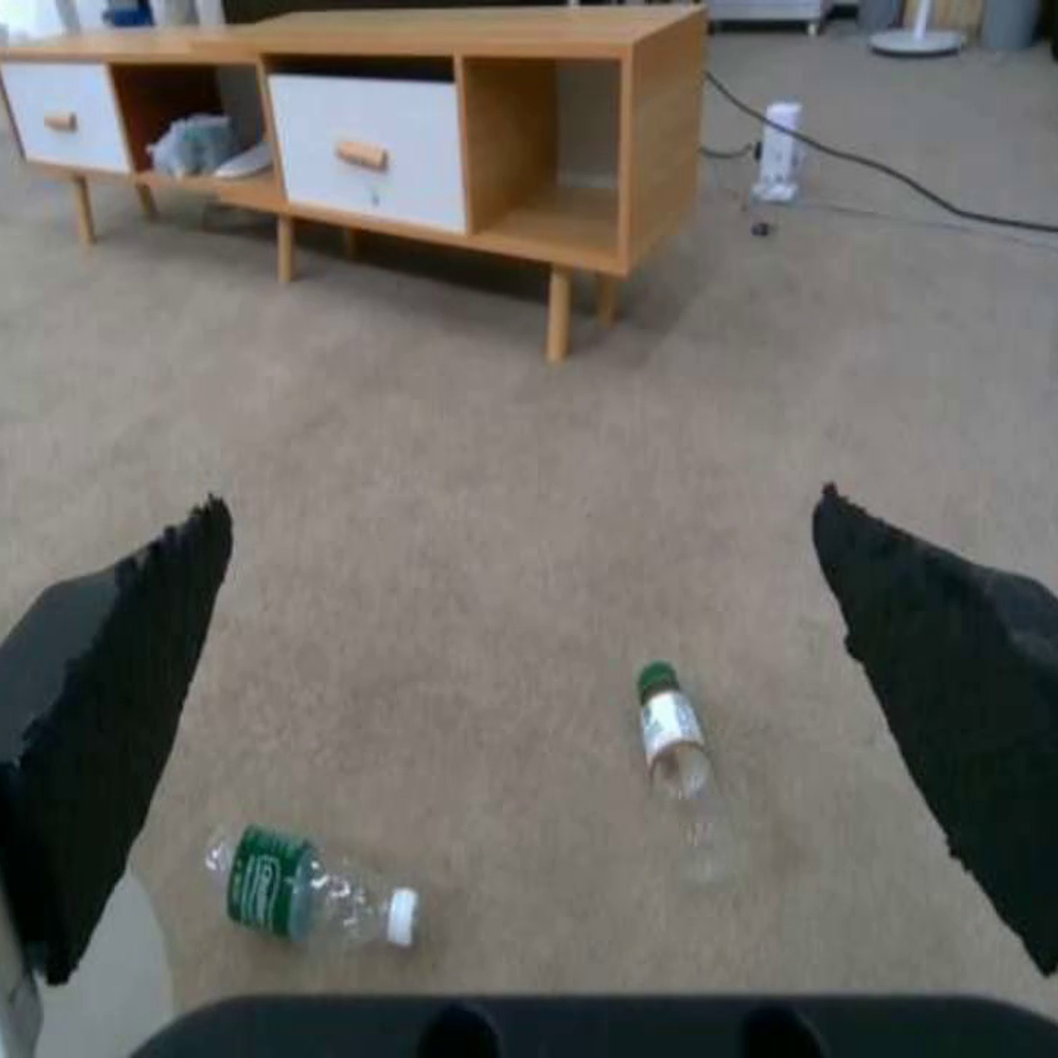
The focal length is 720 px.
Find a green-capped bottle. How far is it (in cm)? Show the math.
Position in the image: (288, 891)
Edge pixels: (295, 942), (323, 854)
Apparent size = √((323 − 295)² + (942 − 854)²) = 92 px
Real size ≈ 7.5 cm
Distance = focal length × real size / apparent size = 720 × 7.5 / 92 = 58.7 cm
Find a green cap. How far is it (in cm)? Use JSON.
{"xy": [656, 678], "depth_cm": 68.1}
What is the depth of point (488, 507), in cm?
98.1
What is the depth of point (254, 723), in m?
0.756
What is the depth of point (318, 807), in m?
0.680
